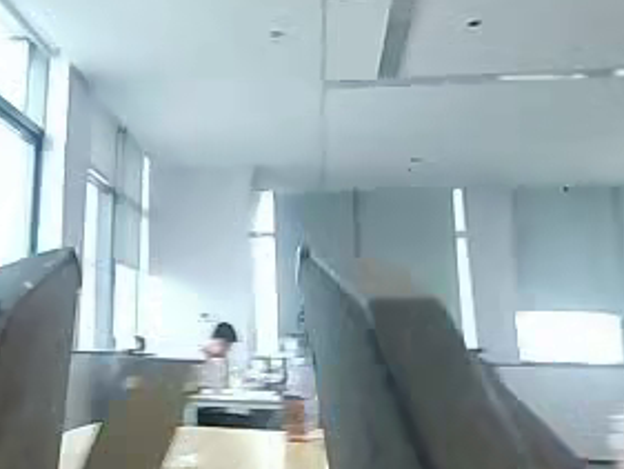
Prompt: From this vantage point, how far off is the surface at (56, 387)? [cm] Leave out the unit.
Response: 8.1

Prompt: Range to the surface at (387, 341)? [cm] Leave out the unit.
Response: 7.0

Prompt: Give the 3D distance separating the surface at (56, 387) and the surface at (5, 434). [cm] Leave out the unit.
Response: 1.8

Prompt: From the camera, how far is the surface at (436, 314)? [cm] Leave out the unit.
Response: 7.4

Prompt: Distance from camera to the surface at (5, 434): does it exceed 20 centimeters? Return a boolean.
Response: False

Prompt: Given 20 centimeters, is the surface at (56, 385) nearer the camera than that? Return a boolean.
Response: True

